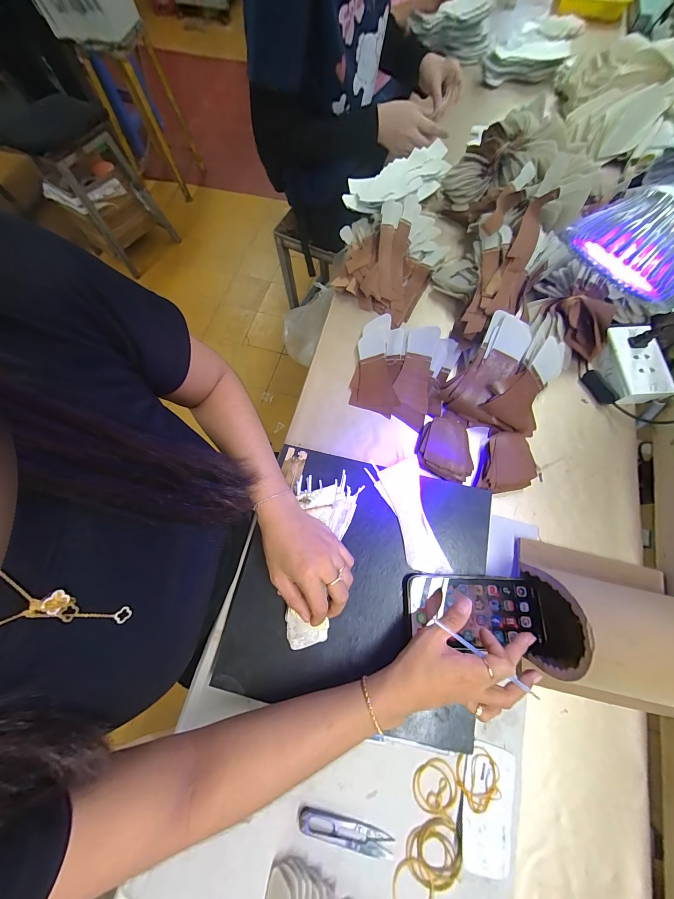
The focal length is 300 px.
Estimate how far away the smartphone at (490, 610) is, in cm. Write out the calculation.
Edge pixels: (403, 609), (541, 615)
Physical size parallel to the image plane: about 16.8 cm
Size in pixels = sqrt((541 - 403)^2 + (615 - 609)^2) = 138 px
Depth = focal length * physical size / size in pixels = 300 * 16.8 / 138 = 36.5 cm
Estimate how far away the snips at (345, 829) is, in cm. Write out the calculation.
Edge pixels: (297, 816), (393, 848)
Physical size parallel to the image plane: about 10.8 cm
Size in pixels = sqrt((393 - 297)^2 + (848 - 816)^2) = 101 px
Depth = focal length * physical size / size in pixels = 300 * 10.8 / 101 = 32.1 cm
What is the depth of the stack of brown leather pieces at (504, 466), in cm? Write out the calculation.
Edge pixels: (507, 431), (507, 493)
Physical size parallel to the image plane: about 9.1 cm
Size in pixels = 493 - 431 = 62 px
Depth = focal length * physical size / size in pixels = 300 * 9.1 / 62 = 44.0 cm
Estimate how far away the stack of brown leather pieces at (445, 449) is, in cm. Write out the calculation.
Edge pixels: (445, 416), (445, 479)
Physical size parallel to the image plane: about 9.4 cm
Size in pixels = 479 - 416 = 63 px
Depth = focal length * physical size / size in pixels = 300 * 9.4 / 63 = 44.8 cm
